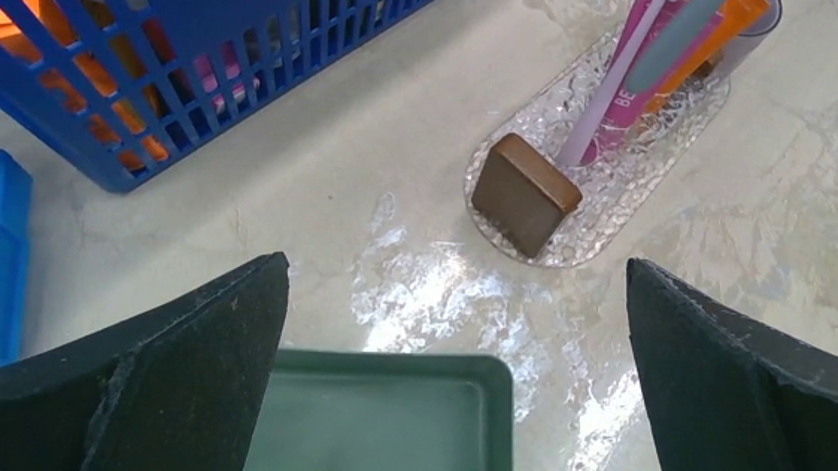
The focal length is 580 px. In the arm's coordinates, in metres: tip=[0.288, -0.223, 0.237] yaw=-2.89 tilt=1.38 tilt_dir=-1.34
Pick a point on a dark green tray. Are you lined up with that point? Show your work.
Dark green tray: at (369, 440)
Spot straight below the gripper: (410, 409)
Offset right in the picture: about -0.022 m
Offset up in the picture: about -0.017 m
Picture right, in the arm's axes = (cos(yaw), sin(yaw)) = (cos(-2.89), sin(-2.89)) = (-0.969, -0.249)
Picture up, in the arm's axes = (-sin(yaw), cos(yaw)) = (0.249, -0.969)
Move = offset right * picture right + offset up * picture up = -0.022 * (-0.969, -0.249) + (-0.017) * (0.249, -0.969) = (0.017, 0.022) m
Goal = tip + move = (0.288, -0.223) + (0.017, 0.022) = (0.305, -0.201) m
Length of the move = sqrt(0.017^2 + 0.022^2) = 0.028 m
Lined up (within 0.02 m)? 0.028 >= 0.02, so no
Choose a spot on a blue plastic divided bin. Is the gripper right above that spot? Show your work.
Blue plastic divided bin: at (173, 14)
Spot straight below the gripper: (410, 409)
Offset right in the picture: about -0.131 m
Offset up in the picture: about 0.153 m
Picture right, in the arm's axes = (cos(yaw), sin(yaw)) = (cos(-2.89), sin(-2.89)) = (-0.969, -0.249)
Picture up, in the arm's axes = (-sin(yaw), cos(yaw)) = (0.249, -0.969)
Move = offset right * picture right + offset up * picture up = -0.131 * (-0.969, -0.249) + 0.153 * (0.249, -0.969) = (0.165, -0.116) m
Goal = tip + move = (0.288, -0.223) + (0.165, -0.116) = (0.453, -0.339) m
Length of the move = sqrt(0.165^2 + (-0.116)^2) = 0.202 m
Lined up (within 0.02 m)? 0.202 >= 0.02, so no
